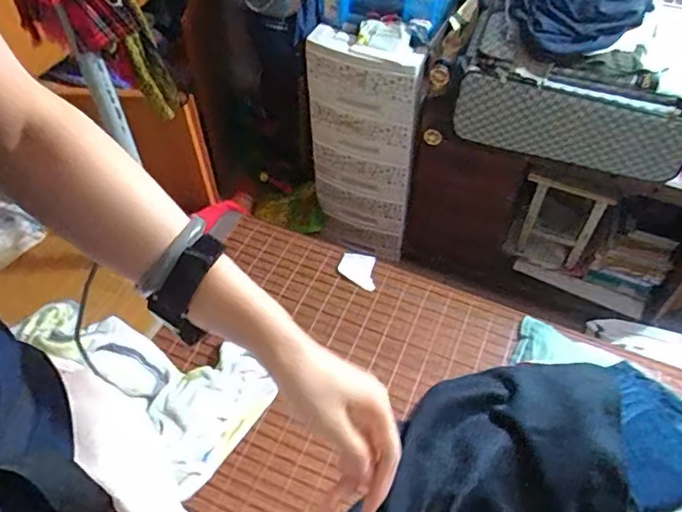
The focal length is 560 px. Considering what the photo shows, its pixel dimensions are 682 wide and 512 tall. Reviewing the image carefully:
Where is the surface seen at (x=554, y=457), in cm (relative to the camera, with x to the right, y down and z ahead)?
(43.3, 40.9, 113.9)

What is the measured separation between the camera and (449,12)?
142.3 cm

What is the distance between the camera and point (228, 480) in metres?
1.233

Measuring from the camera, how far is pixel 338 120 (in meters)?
1.643

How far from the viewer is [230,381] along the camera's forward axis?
1.327 meters

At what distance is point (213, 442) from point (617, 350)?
97.2cm

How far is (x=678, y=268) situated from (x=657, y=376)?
435 millimetres

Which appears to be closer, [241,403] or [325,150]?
[241,403]

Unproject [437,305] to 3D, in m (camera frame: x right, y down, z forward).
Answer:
(0.249, 0.127, 1.448)

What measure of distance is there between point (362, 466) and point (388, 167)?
134.1cm

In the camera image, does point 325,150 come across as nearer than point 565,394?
No

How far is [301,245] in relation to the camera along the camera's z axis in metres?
1.580

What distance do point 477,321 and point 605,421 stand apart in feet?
1.219

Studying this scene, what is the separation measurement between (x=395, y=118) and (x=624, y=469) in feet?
3.315

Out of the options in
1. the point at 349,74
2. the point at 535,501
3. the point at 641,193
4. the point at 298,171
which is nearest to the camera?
the point at 535,501

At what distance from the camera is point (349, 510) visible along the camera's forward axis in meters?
1.161

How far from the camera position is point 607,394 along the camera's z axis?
1.182 meters

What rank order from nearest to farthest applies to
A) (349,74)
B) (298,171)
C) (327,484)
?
(327,484) < (349,74) < (298,171)

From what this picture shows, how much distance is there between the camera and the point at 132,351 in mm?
1366

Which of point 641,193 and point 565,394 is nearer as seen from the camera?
point 565,394

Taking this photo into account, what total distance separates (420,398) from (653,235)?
863 mm

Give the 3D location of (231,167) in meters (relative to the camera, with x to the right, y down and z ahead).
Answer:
(-0.423, -0.342, 2.173)

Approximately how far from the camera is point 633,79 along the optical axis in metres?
1.164
